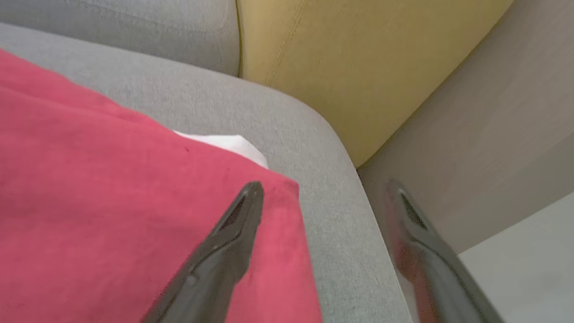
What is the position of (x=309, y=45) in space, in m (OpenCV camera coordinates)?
(0.030, -0.155, 0.402)

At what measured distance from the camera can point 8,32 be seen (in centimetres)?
28.2

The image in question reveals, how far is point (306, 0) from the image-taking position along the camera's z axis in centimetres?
37.0

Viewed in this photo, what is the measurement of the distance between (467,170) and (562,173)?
130mm

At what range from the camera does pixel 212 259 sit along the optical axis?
3.09 inches

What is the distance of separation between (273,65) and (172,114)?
0.698ft

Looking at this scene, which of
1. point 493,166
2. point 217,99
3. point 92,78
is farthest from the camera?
point 493,166

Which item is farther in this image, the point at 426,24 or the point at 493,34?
the point at 493,34

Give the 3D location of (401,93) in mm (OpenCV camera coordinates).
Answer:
(186, -111, 472)

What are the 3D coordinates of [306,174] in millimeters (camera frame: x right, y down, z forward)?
(20, 13, 295)

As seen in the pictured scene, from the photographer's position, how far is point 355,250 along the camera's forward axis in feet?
0.84

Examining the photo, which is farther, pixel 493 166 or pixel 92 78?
pixel 493 166

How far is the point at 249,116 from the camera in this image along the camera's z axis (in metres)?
0.32

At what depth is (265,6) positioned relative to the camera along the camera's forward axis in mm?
433

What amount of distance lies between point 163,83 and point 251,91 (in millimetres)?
98

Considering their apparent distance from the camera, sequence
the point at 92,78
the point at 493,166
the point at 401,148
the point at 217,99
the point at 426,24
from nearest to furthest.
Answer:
the point at 92,78 → the point at 217,99 → the point at 426,24 → the point at 493,166 → the point at 401,148

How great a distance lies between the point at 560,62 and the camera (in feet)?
1.17

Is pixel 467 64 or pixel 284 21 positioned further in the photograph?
pixel 467 64

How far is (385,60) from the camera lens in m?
0.42

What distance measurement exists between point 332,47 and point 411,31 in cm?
10.8

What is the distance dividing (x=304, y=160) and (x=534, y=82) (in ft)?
1.16

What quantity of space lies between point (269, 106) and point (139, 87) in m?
0.13

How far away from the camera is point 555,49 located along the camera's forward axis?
360 mm
